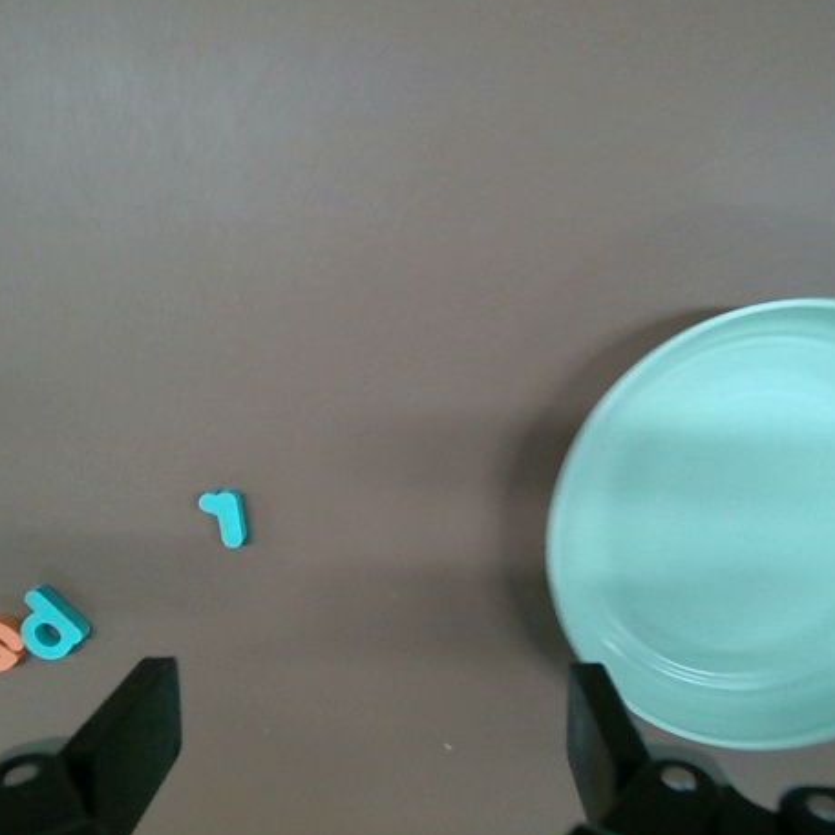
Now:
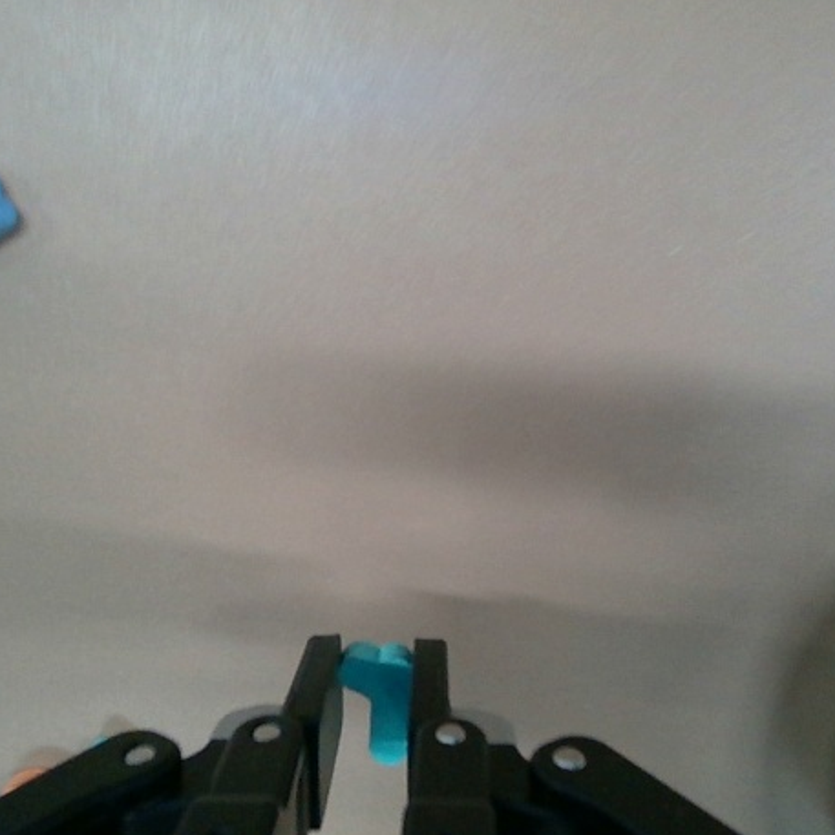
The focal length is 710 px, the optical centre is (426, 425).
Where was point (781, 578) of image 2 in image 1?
[485, 425]
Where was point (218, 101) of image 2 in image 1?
[76, 138]
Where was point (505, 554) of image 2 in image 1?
[297, 424]
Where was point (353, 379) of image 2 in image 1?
[182, 311]
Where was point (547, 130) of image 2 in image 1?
[286, 141]
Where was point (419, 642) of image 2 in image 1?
on the gripper
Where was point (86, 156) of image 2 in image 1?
out of view
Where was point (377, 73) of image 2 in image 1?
[175, 114]
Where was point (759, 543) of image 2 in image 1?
[466, 402]
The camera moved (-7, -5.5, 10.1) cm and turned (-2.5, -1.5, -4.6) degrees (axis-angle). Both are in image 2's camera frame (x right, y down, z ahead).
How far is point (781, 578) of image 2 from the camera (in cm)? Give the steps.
In image 1: (485, 425)
Lens distortion: small
Corrected for the turn = (485, 425) rotated by (2.5, 1.5, 4.6) degrees = (505, 399)
Shift in x = 505 − 781 = -276 px
Pixels from centre = 505 − 426 = 79 px
Depth = (focal length × move right − pixels from centre × move ahead) / shift = (710 × (-7) − 79 × 10.1) / (-276) = (-4970 − 797.9) / (-276) = -5767.9 / (-276) = 20.9 cm
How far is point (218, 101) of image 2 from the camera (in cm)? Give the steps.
In image 1: (76, 138)
Lens distortion: small
Corrected for the turn = (76, 138) rotated by (2.5, 1.5, 4.6) degrees = (118, 78)
Shift in x = 118 − 218 = -100 px
Pixels from centre = 118 − 426 = -308 px
Depth = (focal length × move right − pixels from centre × move ahead) / shift = (710 × (-7) − (-308) × 10.1) / (-100) = (-4970 − (-3110.8)) / (-100) = -1859.2 / (-100) = 18.6 cm
